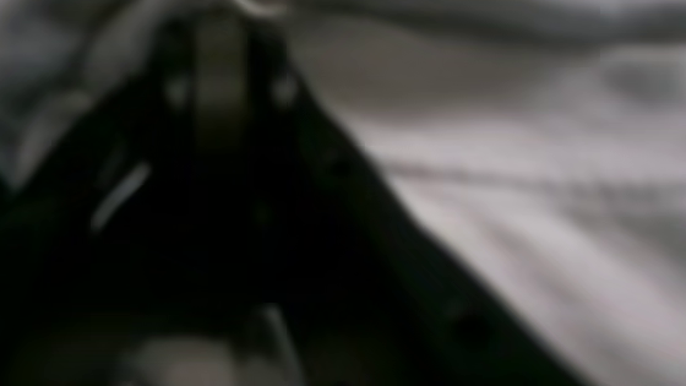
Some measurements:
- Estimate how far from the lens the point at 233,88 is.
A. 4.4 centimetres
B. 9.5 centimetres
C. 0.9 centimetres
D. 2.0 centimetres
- B.
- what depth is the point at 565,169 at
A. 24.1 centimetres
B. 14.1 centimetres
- B.
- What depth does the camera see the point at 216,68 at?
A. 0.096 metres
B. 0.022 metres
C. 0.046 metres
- A.
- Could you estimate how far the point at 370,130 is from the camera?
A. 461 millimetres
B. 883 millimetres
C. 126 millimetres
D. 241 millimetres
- C.
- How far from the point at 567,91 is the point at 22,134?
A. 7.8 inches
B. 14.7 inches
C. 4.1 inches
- C.
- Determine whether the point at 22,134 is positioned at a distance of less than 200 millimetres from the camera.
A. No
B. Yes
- B.
